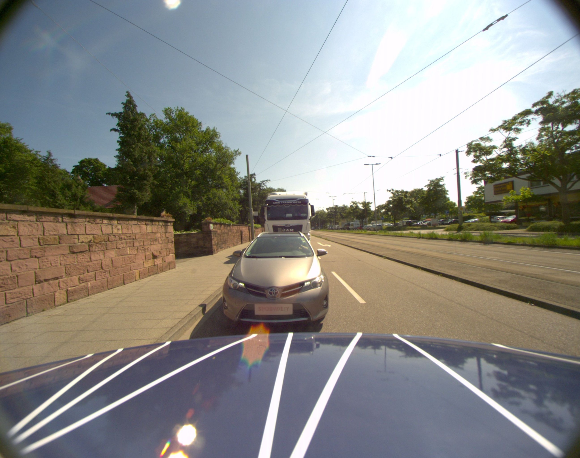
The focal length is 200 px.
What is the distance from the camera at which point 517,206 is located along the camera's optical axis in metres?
27.6

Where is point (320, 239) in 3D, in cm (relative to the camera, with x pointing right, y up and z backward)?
(384, -110, -2674)

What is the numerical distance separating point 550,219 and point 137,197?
122ft

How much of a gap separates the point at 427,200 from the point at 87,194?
51509 millimetres

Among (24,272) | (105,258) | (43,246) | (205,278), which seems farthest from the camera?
(205,278)

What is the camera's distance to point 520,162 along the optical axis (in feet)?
56.7

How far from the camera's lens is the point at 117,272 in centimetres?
542

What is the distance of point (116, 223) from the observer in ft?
18.1

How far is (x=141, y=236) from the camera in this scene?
640cm

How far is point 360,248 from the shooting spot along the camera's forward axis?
14263 millimetres

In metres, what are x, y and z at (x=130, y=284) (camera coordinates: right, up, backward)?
(-4.61, -1.52, -5.84)

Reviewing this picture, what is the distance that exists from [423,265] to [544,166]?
59.3 ft

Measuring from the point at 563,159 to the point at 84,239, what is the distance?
1213 inches

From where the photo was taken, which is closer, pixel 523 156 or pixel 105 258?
pixel 105 258

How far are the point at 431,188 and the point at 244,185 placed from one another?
1453 inches

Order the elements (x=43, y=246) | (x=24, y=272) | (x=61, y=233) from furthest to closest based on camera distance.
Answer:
(x=61, y=233) > (x=43, y=246) > (x=24, y=272)

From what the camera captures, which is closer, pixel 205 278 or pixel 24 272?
pixel 24 272

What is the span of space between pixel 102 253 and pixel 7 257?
65.0 inches

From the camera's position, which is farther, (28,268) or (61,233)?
(61,233)

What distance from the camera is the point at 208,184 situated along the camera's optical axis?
1366 inches

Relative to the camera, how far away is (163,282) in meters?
6.33

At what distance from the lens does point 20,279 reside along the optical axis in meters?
3.52

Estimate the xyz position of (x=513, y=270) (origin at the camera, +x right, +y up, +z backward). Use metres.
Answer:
(6.89, -1.20, -6.30)
